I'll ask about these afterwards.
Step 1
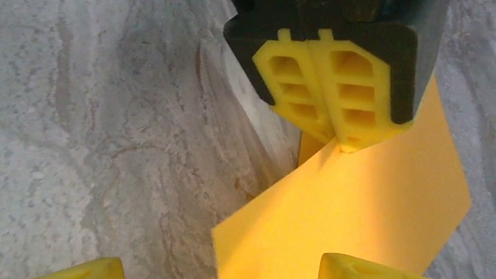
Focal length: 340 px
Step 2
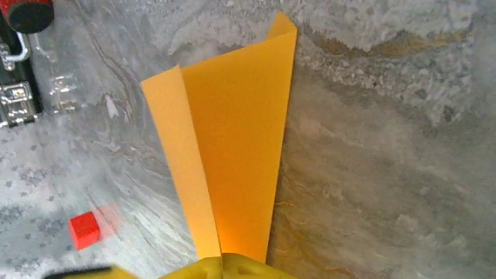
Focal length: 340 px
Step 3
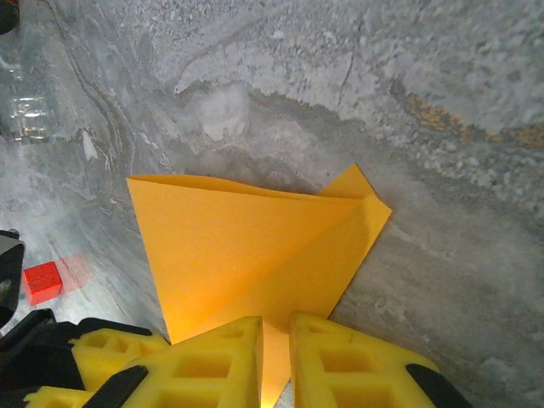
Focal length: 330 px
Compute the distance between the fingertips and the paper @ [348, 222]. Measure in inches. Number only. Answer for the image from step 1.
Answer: 2.5
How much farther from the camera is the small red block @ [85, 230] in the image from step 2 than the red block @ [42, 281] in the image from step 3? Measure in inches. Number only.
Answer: 2.9
